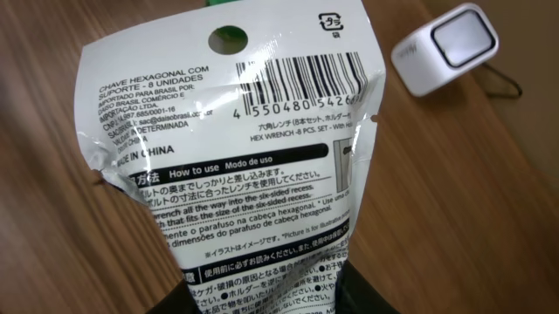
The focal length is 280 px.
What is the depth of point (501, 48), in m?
0.47
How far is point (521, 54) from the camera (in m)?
0.46
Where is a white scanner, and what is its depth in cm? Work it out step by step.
Pixel: (447, 45)
Opposite edges: (429, 22), (460, 74)
Size in pixels = sqrt((460 - 429)^2 + (74 - 22)^2) = 61 px
Actual size: about 8.9 cm
Distance from the camera = focal length * actual size / size in pixels = 280 * 8.9 / 61 = 40.9 cm
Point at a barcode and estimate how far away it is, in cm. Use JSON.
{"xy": [300, 80], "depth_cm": 6.4}
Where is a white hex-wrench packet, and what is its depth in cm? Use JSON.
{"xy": [236, 149], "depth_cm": 6.0}
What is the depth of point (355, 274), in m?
0.07
